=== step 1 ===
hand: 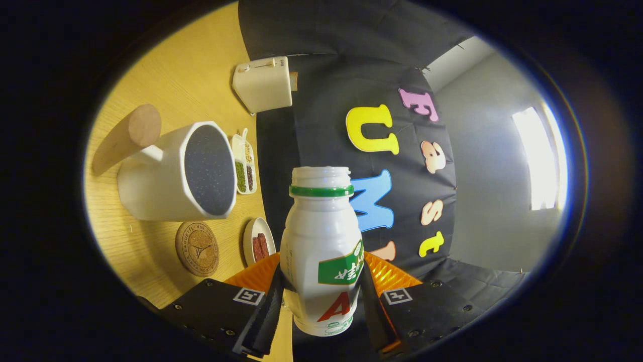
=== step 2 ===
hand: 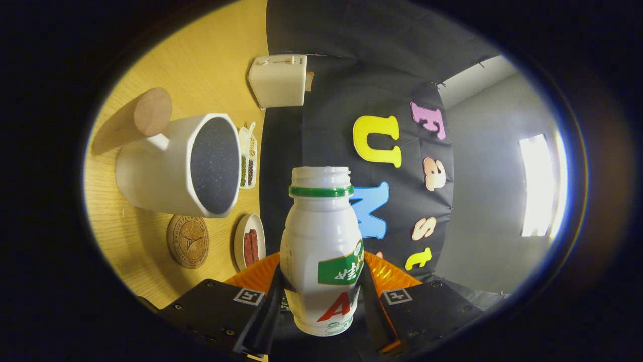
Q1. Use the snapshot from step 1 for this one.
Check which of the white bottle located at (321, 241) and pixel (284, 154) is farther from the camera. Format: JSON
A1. {"estimate": "pixel (284, 154)"}

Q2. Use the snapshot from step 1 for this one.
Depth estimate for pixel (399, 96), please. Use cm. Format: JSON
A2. {"estimate_cm": 88.4}

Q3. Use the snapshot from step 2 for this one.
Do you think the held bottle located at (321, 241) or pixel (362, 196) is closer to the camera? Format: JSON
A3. {"estimate": "held bottle located at (321, 241)"}

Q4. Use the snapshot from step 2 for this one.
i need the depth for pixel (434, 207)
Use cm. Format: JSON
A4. {"estimate_cm": 90.6}

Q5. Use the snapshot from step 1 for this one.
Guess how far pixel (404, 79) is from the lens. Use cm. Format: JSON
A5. {"estimate_cm": 89.3}

